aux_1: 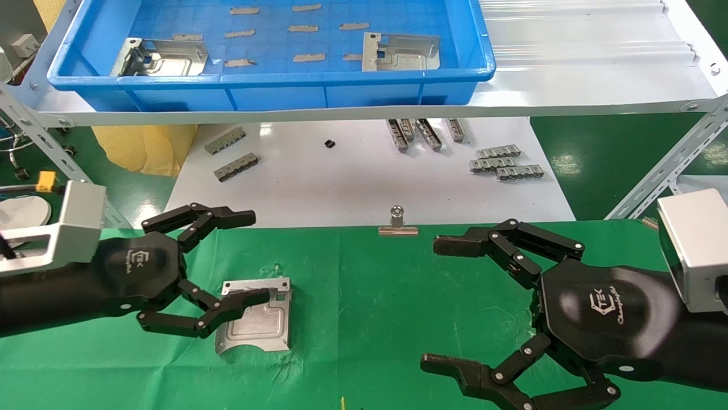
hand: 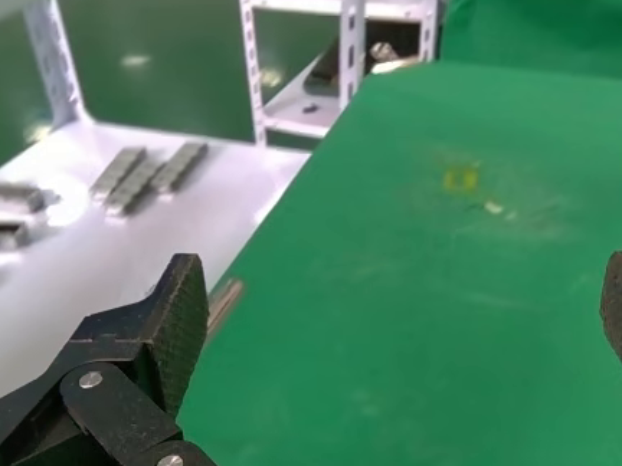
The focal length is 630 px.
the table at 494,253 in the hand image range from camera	52 centimetres
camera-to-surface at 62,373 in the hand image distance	11 centimetres
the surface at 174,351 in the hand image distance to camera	13 centimetres
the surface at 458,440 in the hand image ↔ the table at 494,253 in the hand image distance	19 centimetres
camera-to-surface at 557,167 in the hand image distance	62 centimetres
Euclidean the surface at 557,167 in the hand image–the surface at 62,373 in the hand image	59 centimetres
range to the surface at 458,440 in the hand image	38 centimetres
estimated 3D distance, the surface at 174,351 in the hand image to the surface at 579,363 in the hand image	37 centimetres
